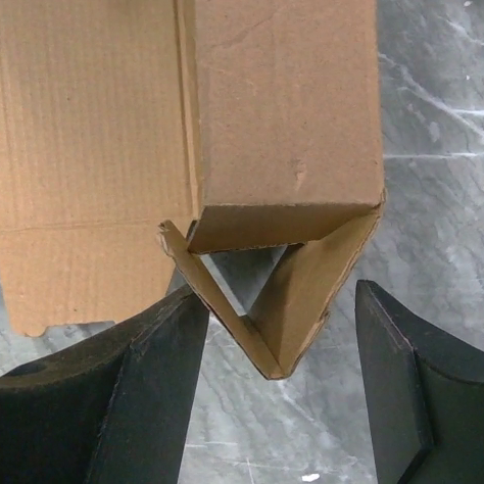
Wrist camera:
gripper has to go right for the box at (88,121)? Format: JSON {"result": false}
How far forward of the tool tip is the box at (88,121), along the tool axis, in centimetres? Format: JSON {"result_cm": 8.5}
